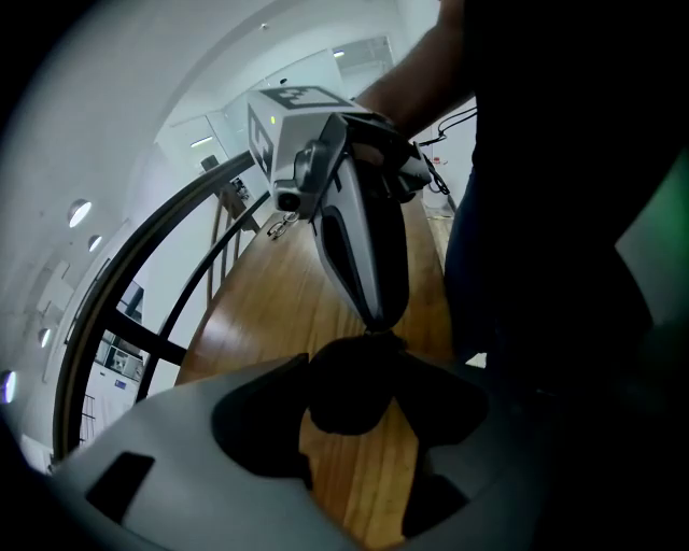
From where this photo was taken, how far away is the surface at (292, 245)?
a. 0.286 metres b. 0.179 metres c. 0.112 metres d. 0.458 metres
d. 0.458 metres
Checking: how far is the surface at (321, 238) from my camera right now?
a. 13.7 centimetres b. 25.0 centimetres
a. 13.7 centimetres
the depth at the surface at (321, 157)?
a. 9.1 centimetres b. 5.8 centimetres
a. 9.1 centimetres
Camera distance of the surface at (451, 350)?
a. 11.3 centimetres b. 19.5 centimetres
b. 19.5 centimetres
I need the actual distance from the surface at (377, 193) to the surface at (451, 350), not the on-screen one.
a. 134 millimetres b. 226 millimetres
b. 226 millimetres
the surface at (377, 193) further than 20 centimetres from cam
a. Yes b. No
b. No
